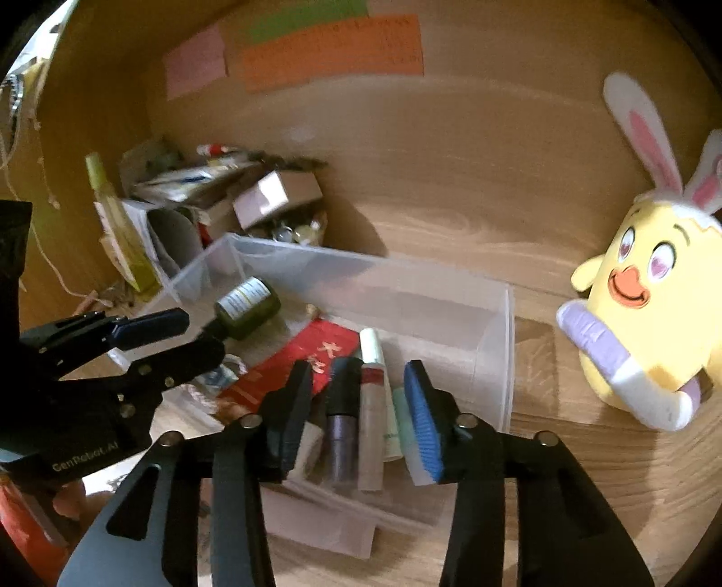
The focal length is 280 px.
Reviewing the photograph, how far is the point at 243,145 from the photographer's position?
30.4 centimetres

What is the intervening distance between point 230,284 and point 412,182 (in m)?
0.21

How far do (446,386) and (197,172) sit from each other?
0.31 metres

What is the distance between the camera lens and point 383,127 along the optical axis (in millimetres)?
235

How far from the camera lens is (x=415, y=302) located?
21.5cm

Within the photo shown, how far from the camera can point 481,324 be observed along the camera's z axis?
200 mm

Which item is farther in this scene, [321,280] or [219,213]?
[219,213]

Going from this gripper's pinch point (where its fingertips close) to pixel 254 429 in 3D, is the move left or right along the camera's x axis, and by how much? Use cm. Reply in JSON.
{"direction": "left", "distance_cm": 3.1}

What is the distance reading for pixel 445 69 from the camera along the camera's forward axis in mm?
172

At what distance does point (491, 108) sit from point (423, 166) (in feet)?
0.30

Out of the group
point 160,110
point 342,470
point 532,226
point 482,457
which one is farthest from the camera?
point 160,110

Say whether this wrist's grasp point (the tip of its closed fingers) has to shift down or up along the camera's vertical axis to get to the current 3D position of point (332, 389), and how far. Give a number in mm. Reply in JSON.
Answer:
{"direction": "down", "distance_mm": 24}

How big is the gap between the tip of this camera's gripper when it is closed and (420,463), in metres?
0.08

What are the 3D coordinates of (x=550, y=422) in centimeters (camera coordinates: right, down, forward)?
(15.3, 9.7, 16.4)

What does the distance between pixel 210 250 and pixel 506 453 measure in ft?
0.87

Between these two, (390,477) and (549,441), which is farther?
(390,477)

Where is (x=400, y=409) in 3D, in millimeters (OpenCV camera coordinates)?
(30, 75, 179)

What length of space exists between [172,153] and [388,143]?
36.1cm

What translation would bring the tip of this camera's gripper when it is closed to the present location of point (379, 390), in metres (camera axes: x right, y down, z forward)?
(0.014, 0.023, 0.046)

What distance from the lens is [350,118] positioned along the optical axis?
24.0 cm

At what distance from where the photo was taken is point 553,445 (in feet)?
0.20

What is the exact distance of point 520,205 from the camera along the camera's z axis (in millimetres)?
226

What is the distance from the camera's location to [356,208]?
0.31m

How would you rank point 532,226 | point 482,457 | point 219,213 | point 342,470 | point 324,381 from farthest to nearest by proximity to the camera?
point 219,213 → point 532,226 → point 324,381 → point 342,470 → point 482,457

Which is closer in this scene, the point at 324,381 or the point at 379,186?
the point at 324,381

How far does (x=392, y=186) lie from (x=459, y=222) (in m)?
0.08

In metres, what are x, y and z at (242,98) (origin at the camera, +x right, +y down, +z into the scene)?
(-0.141, -0.250, 0.259)
